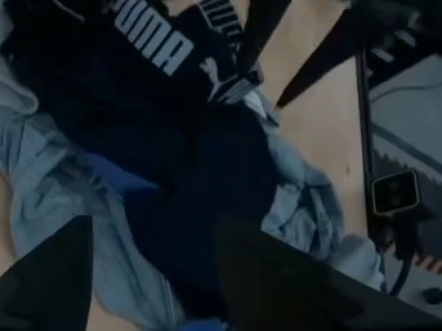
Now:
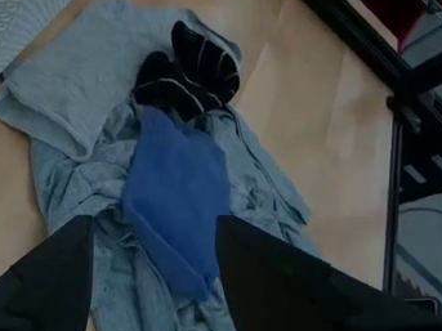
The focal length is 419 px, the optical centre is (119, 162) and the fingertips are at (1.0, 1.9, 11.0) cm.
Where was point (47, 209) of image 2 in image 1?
[7, 169]
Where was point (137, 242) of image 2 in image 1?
[106, 183]
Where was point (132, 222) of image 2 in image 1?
[96, 165]
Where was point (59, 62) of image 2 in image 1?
out of view
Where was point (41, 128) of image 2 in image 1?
out of view
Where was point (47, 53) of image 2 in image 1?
out of view
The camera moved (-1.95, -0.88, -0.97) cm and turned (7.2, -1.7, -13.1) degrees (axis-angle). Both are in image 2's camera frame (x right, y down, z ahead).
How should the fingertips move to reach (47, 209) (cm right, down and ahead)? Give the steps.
In image 1: (7, 169)
Lens distortion: small
With the camera's turn undone = (7, 169) rotated by (-7.2, 1.7, 13.1) degrees = (15, 197)
Disparity in x = 15 − 47 = -32 px
Pixels from centre = 15 − 119 = -104 px
Depth = (focal length × move right − pixels from centre × move ahead) ÷ disparity = (419 × (-1.95) − (-104) × (-0.97)) ÷ (-32) = (-817.05 − 100.88) ÷ (-32) = -917.93 ÷ (-32) = 28.7 cm
Right of the camera = (x − centre x) × depth ÷ focal length = (47 − 119) × 28.7 ÷ 419 = -4.9 cm
Down from the camera = (y − centre y) × depth ÷ focal length = (209 − 162) × 28.7 ÷ 419 = 3.2 cm
Offset = (right, down, depth) − fingertips = (-4.9, 3.2, 28.7) − (1.0, 1.9, 11.0) = (-5.9, 1.3, 17.7) cm
Between the fingers? no
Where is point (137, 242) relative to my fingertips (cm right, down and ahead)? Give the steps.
In image 1: (106, 183)
Lens distortion: small
With the camera's turn undone = (106, 183) rotated by (-7.2, 1.7, 13.1) degrees = (108, 234)
Disparity in x = 108 − 137 = -29 px
Pixels from centre = 108 − 119 = -11 px
Depth = (focal length × move right − pixels from centre × move ahead) ÷ disparity = (419 × (-1.95) − (-11) × (-0.97)) ÷ (-29) = (-817.05 − 10.67) ÷ (-29) = -827.72 ÷ (-29) = 28.5 cm
Right of the camera = (x − centre x) × depth ÷ focal length = (137 − 119) × 28.5 ÷ 419 = 1.2 cm
Down from the camera = (y − centre y) × depth ÷ focal length = (242 − 162) × 28.5 ÷ 419 = 5.4 cm
Offset = (right, down, depth) − fingertips = (1.2, 5.4, 28.5) − (1.0, 1.9, 11.0) = (0.2, 3.5, 17.5) cm
Between the fingers? no
